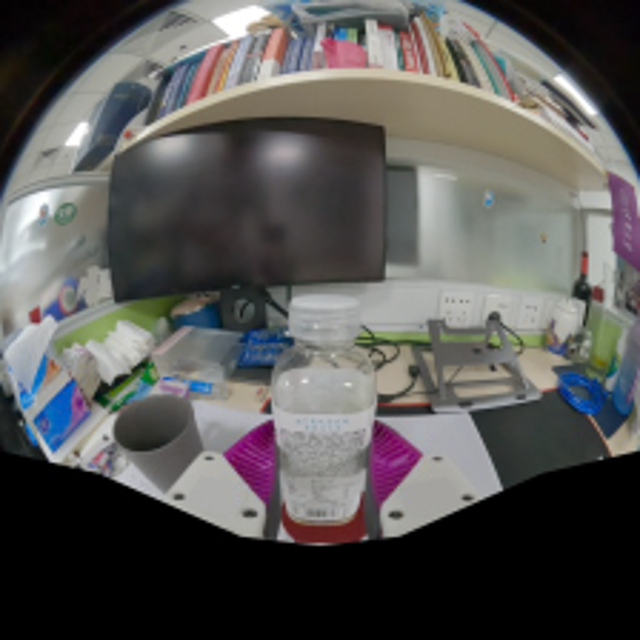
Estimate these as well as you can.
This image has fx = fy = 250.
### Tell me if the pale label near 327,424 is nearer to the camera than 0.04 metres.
Nope

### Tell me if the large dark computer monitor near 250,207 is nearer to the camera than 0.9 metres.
Yep

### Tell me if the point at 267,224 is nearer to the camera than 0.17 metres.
Nope

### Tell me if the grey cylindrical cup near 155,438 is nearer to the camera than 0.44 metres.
Yep

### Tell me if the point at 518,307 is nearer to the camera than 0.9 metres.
Yep

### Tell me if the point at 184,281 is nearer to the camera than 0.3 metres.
Nope

